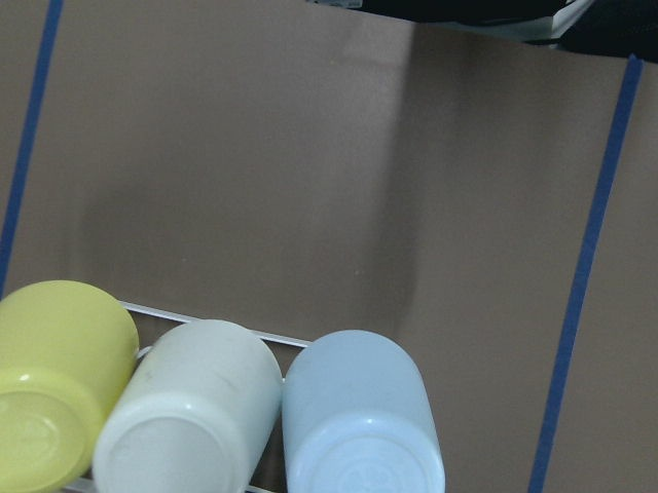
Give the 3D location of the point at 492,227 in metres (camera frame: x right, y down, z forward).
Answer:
(0.115, -0.012, 0.335)

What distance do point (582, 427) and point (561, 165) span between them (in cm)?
18.4

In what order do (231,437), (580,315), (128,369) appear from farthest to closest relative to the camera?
(580,315), (128,369), (231,437)

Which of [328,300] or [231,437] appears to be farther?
[328,300]

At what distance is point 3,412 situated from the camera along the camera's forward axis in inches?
7.18

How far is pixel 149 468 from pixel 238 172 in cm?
21.2

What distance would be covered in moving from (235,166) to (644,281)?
0.299 meters

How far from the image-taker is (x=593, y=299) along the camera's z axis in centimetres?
33.2

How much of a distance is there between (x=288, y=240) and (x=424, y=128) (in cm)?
12.6

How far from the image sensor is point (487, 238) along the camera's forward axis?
33.5 centimetres

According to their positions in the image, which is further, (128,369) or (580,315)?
(580,315)

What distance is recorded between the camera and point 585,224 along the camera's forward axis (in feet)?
1.091

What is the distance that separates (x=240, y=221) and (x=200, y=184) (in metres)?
0.039

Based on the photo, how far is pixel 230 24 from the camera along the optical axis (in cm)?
34.5

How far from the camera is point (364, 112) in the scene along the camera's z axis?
340 mm

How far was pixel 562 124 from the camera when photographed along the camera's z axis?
1.096ft

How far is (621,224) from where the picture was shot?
33.2cm

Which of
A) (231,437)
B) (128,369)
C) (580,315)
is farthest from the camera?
(580,315)

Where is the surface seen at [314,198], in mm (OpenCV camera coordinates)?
(-12, -33, 341)

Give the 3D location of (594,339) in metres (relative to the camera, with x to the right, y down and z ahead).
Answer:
(0.185, 0.066, 0.331)

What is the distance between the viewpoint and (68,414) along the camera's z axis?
0.609 ft

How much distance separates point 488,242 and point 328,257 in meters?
0.114

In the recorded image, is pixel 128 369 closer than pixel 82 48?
Yes
